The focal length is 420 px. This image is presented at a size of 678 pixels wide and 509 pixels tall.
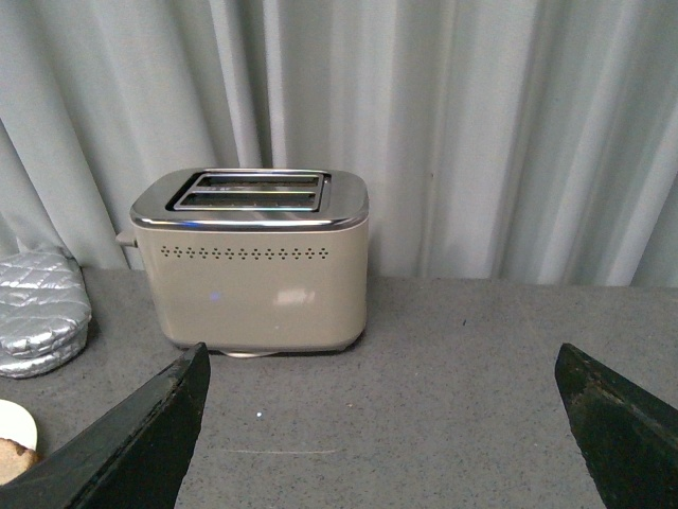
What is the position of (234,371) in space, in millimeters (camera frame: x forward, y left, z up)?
(484, 121, -129)

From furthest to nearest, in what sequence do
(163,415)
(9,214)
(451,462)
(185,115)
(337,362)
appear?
(9,214)
(185,115)
(337,362)
(451,462)
(163,415)

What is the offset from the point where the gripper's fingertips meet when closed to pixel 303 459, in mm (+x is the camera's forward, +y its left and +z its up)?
(286, 41, -161)

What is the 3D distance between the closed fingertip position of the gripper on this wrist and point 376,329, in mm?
455

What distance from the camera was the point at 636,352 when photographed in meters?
0.508

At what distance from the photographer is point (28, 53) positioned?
1.703 feet

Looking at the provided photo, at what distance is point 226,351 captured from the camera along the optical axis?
50.0cm

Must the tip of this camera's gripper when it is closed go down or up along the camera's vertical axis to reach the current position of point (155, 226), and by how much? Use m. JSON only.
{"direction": "up", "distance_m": 0.055}

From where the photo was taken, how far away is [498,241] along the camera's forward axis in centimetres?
63.4

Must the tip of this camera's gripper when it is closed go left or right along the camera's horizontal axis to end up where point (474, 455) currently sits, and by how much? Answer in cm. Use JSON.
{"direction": "right", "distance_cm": 11.7}

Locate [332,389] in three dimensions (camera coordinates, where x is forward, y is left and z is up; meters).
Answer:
(0.459, 0.008, -0.142)

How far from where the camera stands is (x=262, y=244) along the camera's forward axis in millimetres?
417

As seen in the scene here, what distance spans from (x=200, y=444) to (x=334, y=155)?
16.56 inches

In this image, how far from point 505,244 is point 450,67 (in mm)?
277

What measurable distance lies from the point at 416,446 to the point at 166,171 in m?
0.473

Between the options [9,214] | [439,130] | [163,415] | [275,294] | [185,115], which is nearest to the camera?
[163,415]

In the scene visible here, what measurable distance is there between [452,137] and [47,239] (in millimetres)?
644

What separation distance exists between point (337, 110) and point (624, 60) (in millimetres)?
353

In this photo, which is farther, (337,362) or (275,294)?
(337,362)

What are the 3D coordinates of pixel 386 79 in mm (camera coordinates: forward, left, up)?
(520, -58, 223)

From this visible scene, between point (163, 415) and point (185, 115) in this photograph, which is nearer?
point (163, 415)

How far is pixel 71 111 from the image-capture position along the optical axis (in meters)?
0.584

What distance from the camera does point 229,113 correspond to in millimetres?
572

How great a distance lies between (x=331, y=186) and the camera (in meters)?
0.487

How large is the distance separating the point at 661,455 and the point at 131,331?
0.583m

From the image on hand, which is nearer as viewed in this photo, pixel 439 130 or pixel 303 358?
pixel 303 358

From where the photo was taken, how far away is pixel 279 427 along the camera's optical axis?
1.370ft
